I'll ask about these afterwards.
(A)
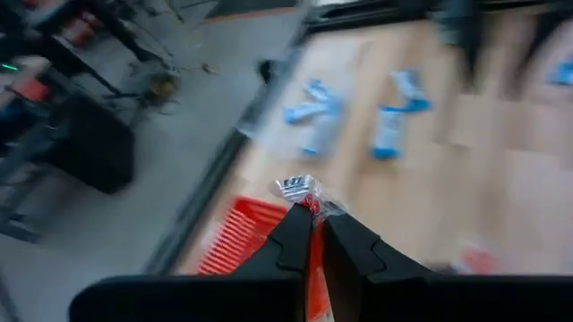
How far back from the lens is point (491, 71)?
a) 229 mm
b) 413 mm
b) 413 mm
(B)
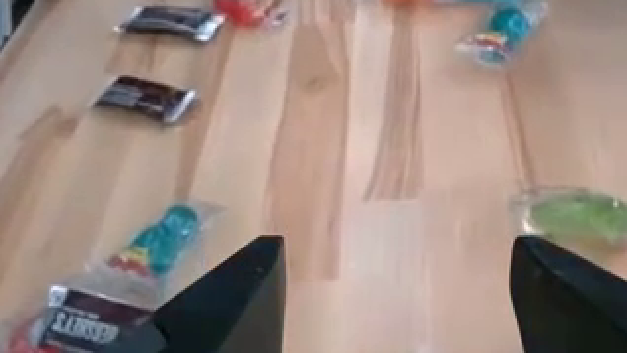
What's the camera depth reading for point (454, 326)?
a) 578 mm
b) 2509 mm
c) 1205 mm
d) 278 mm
d) 278 mm
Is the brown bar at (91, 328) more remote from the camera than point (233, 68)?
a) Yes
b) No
b) No
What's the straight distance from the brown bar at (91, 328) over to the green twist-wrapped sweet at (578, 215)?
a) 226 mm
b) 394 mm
a) 226 mm
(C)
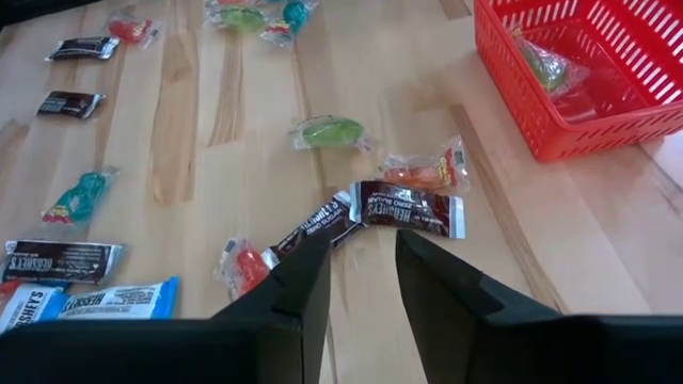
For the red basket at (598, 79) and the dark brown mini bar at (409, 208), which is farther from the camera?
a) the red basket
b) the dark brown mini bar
a) the red basket
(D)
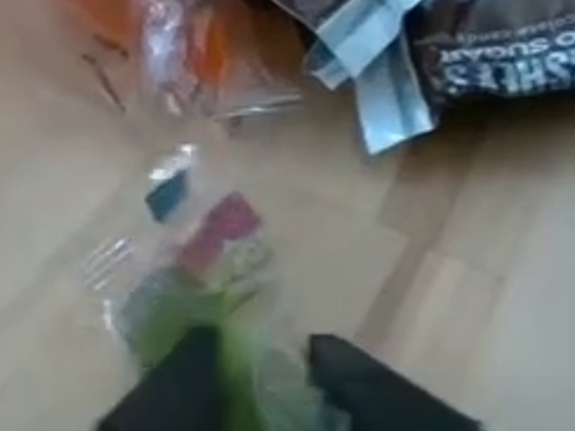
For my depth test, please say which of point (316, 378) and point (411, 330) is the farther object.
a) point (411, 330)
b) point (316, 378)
a) point (411, 330)
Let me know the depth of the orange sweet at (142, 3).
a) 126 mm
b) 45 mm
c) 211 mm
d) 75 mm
a) 126 mm
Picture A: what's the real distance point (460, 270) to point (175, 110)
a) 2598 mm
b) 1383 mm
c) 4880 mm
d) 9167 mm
a) 2598 mm
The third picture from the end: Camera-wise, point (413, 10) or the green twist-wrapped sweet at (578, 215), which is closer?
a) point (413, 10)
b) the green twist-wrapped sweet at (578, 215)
b) the green twist-wrapped sweet at (578, 215)
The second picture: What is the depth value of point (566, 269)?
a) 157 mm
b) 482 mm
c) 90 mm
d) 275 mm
c) 90 mm
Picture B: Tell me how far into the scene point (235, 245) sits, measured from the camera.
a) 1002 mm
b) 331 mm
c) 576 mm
b) 331 mm
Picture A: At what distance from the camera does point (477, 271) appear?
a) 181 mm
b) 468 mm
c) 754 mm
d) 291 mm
d) 291 mm
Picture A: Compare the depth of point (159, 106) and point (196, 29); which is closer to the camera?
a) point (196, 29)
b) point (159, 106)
b) point (159, 106)
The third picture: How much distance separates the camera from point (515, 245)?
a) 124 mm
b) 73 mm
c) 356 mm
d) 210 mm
d) 210 mm
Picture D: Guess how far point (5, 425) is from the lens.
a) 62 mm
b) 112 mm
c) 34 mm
b) 112 mm
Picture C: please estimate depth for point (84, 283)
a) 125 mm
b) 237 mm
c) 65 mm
b) 237 mm
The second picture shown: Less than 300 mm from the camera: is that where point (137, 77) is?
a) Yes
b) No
b) No
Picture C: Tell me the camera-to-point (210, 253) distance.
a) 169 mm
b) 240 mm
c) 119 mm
b) 240 mm
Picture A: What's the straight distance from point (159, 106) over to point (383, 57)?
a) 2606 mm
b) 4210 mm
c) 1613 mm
a) 2606 mm
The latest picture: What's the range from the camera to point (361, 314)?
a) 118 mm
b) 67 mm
a) 118 mm
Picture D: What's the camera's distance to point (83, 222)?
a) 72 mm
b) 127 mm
b) 127 mm
